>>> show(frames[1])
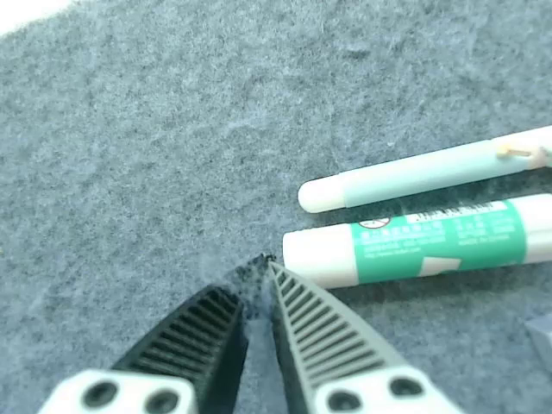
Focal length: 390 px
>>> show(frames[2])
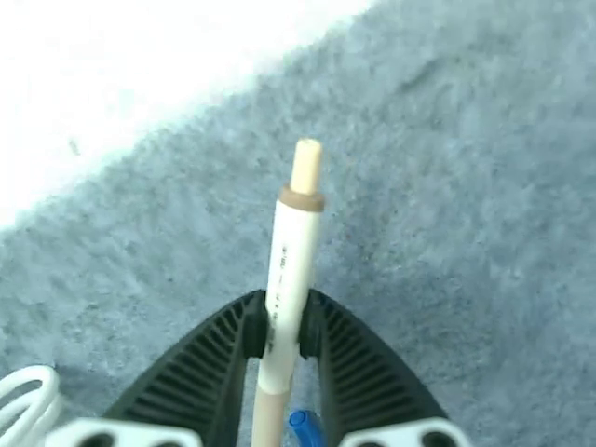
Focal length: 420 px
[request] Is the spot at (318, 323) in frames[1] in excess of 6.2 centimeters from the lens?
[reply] Yes
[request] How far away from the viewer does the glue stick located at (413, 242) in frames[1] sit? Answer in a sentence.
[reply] The glue stick located at (413, 242) in frames[1] has a depth from the camera of 11.4 centimeters.
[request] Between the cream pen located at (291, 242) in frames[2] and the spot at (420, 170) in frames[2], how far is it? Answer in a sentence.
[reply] The segment joining the spot at (420, 170) in frames[2] and the cream pen located at (291, 242) in frames[2] has a length of 5.5 centimeters.
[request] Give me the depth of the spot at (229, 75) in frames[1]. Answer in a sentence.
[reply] The scene depth at the spot at (229, 75) in frames[1] is 15.1 centimeters.
